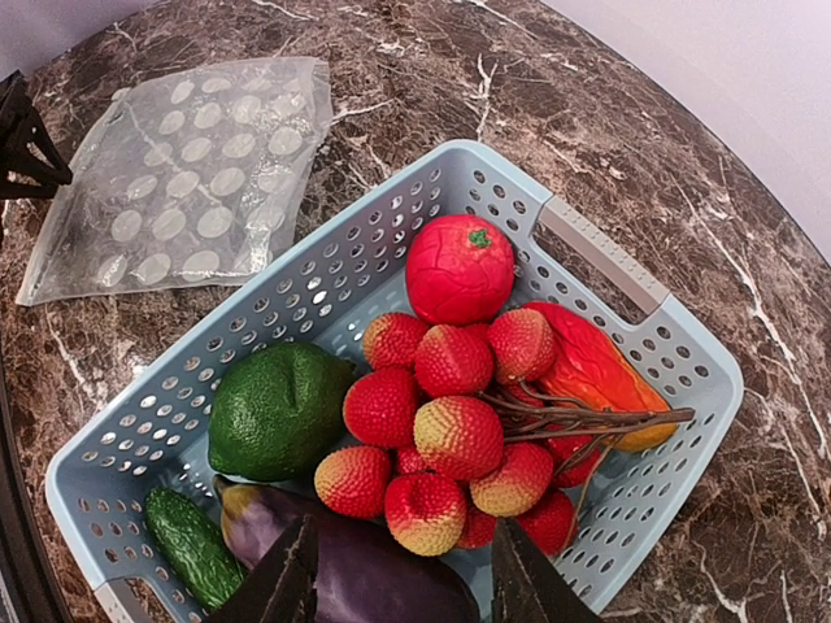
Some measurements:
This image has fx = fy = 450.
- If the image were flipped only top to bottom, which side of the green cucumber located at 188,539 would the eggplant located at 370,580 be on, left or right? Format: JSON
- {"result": "right"}
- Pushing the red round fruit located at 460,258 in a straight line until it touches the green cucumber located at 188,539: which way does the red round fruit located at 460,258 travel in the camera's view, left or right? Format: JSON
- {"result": "left"}
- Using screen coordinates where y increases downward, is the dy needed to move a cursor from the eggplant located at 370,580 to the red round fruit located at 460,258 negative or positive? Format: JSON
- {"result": "negative"}
